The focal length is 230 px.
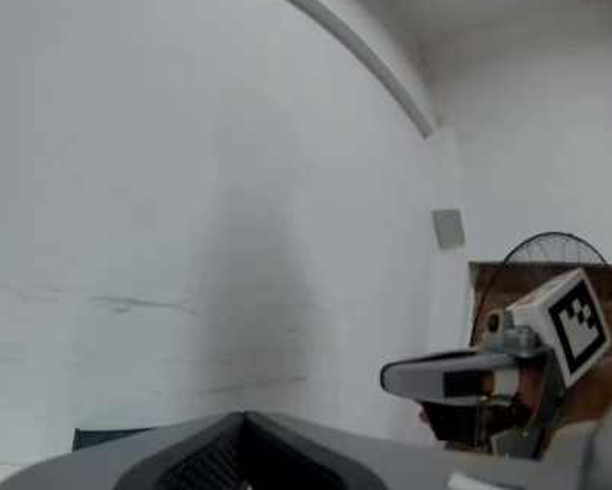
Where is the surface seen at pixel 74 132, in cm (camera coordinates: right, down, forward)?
(-30.5, -18.9, 22.6)

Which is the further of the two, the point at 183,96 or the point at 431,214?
the point at 431,214

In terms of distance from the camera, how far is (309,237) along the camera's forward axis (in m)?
0.538

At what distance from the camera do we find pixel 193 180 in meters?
0.354

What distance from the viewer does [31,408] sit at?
11.2cm

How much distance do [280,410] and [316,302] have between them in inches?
10.04

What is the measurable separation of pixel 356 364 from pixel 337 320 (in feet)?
0.563

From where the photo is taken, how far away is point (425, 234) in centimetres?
114.7

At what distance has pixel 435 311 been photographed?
1.204 meters

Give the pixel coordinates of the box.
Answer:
(108, 438)

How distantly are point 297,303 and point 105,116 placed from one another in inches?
19.06

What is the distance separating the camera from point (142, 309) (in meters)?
0.264

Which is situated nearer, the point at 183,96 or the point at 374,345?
the point at 183,96

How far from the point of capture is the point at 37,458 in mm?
88

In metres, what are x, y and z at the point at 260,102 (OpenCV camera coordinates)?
(-0.082, -0.315, 0.492)

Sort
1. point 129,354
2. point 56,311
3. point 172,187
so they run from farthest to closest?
point 172,187 > point 129,354 > point 56,311

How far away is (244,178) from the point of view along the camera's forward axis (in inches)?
16.93

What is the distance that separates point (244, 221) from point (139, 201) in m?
0.183
